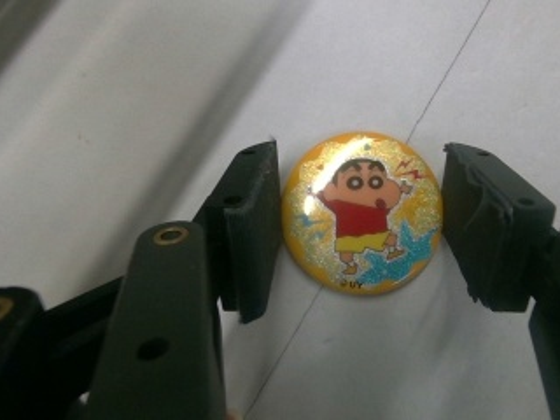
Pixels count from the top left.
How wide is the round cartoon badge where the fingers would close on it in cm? 4.0 cm, roughly.
